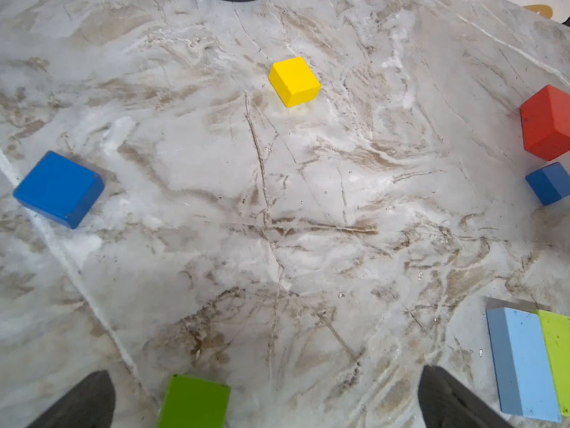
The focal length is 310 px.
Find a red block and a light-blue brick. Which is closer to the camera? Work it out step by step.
Red block: pixel (551, 131), depth ≈ 28.4 cm
Light-blue brick: pixel (523, 374), depth ≈ 19.4 cm
Compare the depths: 19.4 < 28.4
Answer: light-blue brick
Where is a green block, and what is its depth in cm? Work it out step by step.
Pixel: (196, 401)
Edges: (161, 412), (223, 424)
Apparent span = √((223 - 161)² + (424 - 412)²) = 63 px
Actual span ≈ 2.9 cm
Distance = focal length · actual span / apparent span = 310 · 2.9 / 63 = 14.3 cm
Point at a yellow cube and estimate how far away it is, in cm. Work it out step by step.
Pixel: (294, 81)
Edges: (277, 91), (311, 70)
Apparent span = √((311 - 277)² + (91 - 70)²) = 40 px
Actual span ≈ 3.2 cm
Distance = focal length · actual span / apparent span = 310 · 3.2 / 40 = 24.8 cm
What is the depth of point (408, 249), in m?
0.226
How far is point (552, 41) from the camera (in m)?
0.411
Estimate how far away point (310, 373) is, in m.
0.177
